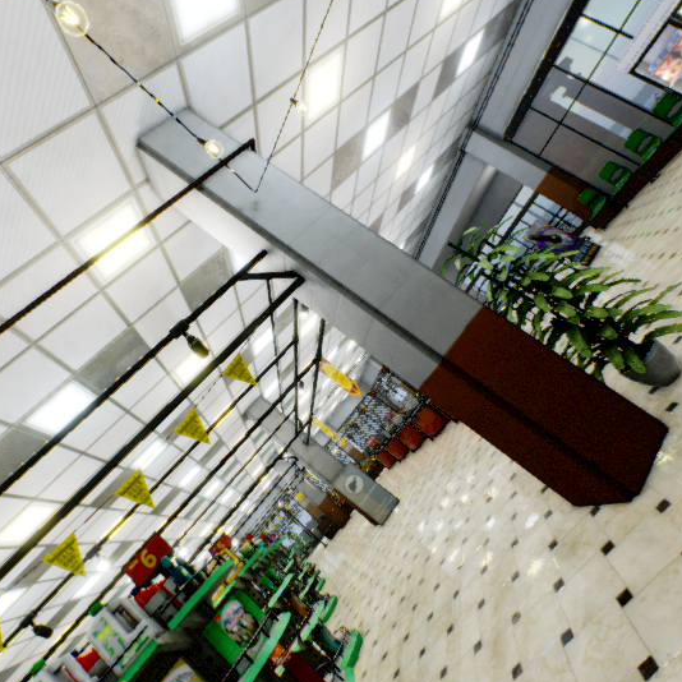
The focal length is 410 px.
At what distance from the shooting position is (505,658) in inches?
112

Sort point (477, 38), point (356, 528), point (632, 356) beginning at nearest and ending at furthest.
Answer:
point (632, 356) → point (477, 38) → point (356, 528)

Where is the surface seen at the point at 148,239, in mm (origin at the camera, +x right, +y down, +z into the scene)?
(-2255, -1179, 4688)

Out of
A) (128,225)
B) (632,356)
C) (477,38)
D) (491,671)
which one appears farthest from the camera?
(477,38)

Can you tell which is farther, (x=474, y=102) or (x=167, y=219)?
(x=474, y=102)

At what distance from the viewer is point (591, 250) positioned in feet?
34.7

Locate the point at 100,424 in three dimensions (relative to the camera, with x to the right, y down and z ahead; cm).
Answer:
(-378, 132, 616)

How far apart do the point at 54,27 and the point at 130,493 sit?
325 centimetres

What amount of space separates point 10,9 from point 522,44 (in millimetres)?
11739

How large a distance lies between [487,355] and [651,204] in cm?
825

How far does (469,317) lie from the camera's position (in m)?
3.32

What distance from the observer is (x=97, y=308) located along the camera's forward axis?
4660 millimetres

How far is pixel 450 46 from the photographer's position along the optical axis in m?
8.36

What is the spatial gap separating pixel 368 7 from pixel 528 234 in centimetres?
723

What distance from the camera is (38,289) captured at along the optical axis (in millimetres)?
3863

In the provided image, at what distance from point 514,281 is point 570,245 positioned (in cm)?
825

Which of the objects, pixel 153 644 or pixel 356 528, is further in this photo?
pixel 356 528

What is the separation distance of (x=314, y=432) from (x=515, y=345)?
91.5ft

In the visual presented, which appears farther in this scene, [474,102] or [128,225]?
[474,102]

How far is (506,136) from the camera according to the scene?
12379 mm

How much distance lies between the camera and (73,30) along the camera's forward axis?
9.45 ft

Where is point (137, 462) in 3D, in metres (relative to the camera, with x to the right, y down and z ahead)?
(-4.20, 2.52, 8.10)

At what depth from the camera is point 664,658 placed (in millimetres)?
1906
